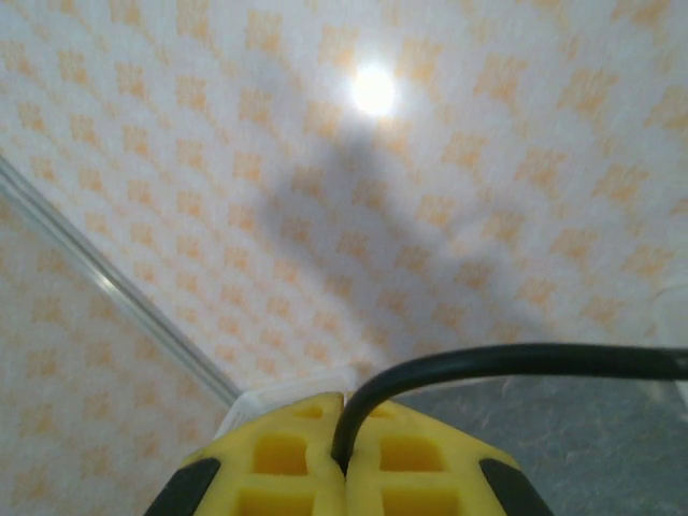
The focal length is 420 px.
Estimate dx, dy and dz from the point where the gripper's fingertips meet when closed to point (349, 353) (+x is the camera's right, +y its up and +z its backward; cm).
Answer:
(0.3, -15.5, -71.7)

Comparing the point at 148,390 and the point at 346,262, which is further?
the point at 148,390

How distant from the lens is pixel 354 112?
1.752 feet

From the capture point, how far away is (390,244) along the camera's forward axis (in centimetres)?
64.0

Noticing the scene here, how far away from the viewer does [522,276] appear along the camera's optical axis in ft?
2.003

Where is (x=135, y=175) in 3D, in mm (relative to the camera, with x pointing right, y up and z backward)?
(-350, 130, -688)

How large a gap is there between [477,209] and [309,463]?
54.3 cm

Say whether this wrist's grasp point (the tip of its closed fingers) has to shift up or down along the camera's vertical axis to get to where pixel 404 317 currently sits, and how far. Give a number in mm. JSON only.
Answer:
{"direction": "down", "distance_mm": 73}

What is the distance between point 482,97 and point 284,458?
0.494m

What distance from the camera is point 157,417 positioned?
0.841 m

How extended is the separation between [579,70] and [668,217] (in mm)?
219

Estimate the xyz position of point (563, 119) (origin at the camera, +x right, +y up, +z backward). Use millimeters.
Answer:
(245, 153, -475)

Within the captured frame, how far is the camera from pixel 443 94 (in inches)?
19.40

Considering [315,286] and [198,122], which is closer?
[198,122]

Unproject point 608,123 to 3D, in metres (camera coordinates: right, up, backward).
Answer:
(0.291, 0.147, -0.465)

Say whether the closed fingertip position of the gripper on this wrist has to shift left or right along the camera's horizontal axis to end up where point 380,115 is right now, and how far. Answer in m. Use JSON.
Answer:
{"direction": "right", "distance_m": 0.039}

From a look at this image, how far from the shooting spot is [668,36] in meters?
0.407

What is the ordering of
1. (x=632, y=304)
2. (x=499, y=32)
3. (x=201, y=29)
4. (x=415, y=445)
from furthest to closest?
(x=632, y=304), (x=201, y=29), (x=499, y=32), (x=415, y=445)

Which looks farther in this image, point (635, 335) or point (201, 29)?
point (635, 335)

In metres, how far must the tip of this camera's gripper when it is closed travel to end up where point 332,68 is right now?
0.491

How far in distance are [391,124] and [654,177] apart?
31.5 centimetres

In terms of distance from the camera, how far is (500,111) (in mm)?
488

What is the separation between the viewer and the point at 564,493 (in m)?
0.537

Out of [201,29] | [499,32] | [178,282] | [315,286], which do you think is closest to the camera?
[499,32]

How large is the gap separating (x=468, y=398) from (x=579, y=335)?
0.216 meters

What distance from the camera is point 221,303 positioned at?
2.705 feet

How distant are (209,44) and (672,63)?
0.520 metres
